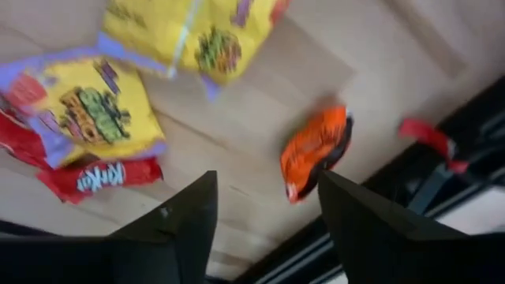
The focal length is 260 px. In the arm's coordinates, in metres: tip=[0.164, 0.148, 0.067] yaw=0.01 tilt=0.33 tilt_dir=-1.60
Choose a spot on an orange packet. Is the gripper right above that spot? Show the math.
Orange packet: at (315, 154)
Spot straight below the gripper: (269, 94)
Error right in the image ≈ 0.033 m
Error up in the image ≈ -0.036 m
Image right, in the arm's axes = (cos(yaw), sin(yaw)) = (cos(0.01), sin(0.01)) = (1.000, 0.010)
Image up, in the arm's axes = (-sin(yaw), cos(yaw)) = (-0.010, 1.000)
Move = error right * image right + error up * image up = 0.033 * (1.000, 0.010) + (-0.036) * (-0.010, 1.000) = (0.033, -0.036) m
Goal = tip + move = (0.164, 0.148) + (0.033, -0.036) = (0.197, 0.112) m
Length of the move = sqrt(0.033^2 + (-0.036)^2) = 0.049 m
Lined up (within 0.02 m)? 0.049 >= 0.02, so no
